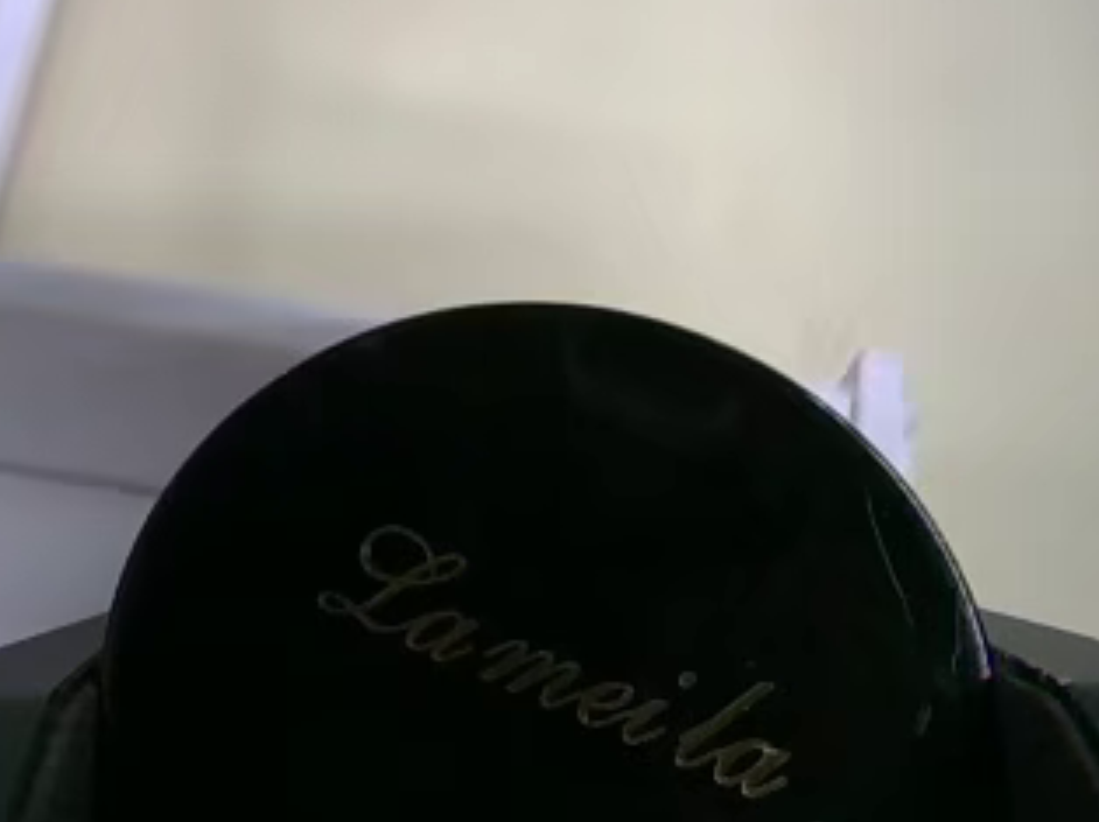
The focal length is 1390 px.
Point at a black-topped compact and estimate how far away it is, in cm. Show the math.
Pixel: (551, 666)
Edges: (111, 720), (985, 742)
Size in the image = √((985 - 111)² + (742 - 720)²) = 874 px
Physical size ≈ 5.0 cm
Distance from the camera = focal length · physical size / size in the image = 1390 · 5.0 / 874 = 8.0 cm
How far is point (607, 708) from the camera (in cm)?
7.8
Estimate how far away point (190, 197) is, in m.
0.211
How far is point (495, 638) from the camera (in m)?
0.079
